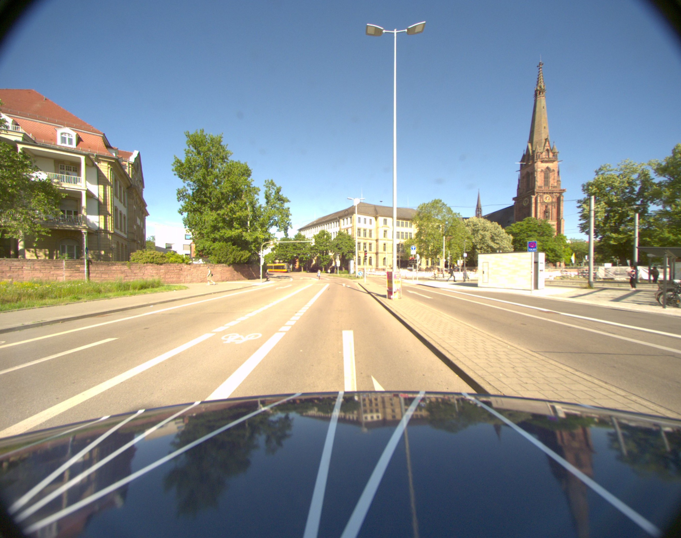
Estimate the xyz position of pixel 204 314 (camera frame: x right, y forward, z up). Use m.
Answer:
(-5.58, 9.71, -1.72)

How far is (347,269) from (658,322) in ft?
207

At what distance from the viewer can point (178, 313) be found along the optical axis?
32.5ft

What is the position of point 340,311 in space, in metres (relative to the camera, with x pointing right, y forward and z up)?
(-0.03, 9.49, -1.58)

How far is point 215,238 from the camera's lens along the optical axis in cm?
3700

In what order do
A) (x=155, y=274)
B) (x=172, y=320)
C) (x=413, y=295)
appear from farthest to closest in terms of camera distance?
(x=155, y=274) > (x=413, y=295) > (x=172, y=320)

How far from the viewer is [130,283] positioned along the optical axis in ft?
59.4

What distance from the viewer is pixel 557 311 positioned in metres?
9.70

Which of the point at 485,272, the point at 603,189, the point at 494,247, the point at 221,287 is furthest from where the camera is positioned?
the point at 494,247

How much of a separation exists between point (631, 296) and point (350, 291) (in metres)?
17.2

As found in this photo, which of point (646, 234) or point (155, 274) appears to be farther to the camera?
point (646, 234)

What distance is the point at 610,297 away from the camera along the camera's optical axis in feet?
47.2

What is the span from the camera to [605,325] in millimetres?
7314

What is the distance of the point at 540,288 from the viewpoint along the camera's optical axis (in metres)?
18.0

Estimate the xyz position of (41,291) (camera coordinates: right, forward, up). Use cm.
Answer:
(-1419, 1129, -96)

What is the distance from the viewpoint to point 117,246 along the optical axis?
109ft

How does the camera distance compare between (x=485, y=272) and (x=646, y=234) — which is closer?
(x=485, y=272)

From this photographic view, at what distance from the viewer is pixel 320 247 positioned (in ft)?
259

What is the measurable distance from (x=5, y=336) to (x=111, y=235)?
3126 cm

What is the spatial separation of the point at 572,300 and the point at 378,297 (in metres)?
10.2

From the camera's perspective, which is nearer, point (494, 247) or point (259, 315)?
point (259, 315)

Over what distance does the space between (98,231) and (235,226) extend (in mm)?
15594

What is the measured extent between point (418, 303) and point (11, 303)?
17.7 meters
